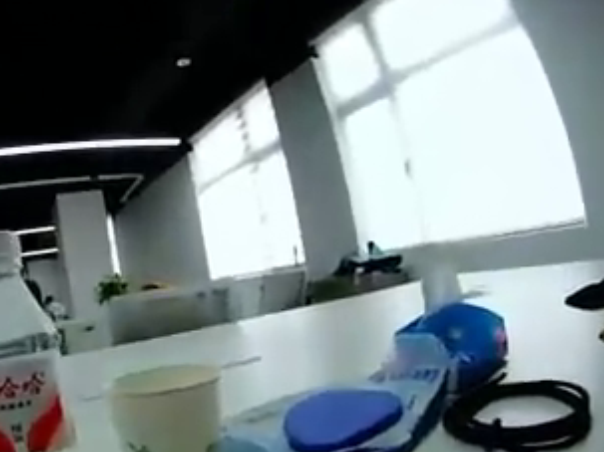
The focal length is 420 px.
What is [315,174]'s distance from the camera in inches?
134.81

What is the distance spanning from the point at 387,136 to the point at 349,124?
374mm

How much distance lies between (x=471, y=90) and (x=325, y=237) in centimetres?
161.7

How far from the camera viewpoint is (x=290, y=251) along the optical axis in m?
3.747

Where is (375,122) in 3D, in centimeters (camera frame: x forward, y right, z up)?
(306.2, 58.0, 76.4)

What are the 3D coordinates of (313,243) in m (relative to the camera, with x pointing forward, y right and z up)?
(3.458, 0.098, -0.143)

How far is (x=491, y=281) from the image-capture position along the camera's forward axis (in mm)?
1246

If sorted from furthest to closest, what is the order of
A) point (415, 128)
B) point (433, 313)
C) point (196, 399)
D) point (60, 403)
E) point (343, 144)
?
1. point (343, 144)
2. point (415, 128)
3. point (433, 313)
4. point (196, 399)
5. point (60, 403)

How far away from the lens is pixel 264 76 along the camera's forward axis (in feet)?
12.640

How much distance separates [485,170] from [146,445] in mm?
2625

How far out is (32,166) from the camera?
4321mm

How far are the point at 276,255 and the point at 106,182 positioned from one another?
273.2 centimetres

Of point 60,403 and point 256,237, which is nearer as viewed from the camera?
point 60,403

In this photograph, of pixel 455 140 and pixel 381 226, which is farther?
pixel 381 226

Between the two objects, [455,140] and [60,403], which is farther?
[455,140]

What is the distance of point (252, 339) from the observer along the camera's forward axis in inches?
34.93

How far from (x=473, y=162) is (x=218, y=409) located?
2614 millimetres

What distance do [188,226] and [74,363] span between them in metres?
4.247

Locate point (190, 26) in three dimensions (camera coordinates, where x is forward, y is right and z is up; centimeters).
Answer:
(306.0, -77.2, 162.7)

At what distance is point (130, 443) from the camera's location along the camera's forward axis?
7.65 inches

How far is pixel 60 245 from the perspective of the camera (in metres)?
4.557

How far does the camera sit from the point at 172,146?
498.0 cm

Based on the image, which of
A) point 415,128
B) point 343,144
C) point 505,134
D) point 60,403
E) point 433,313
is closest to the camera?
point 60,403
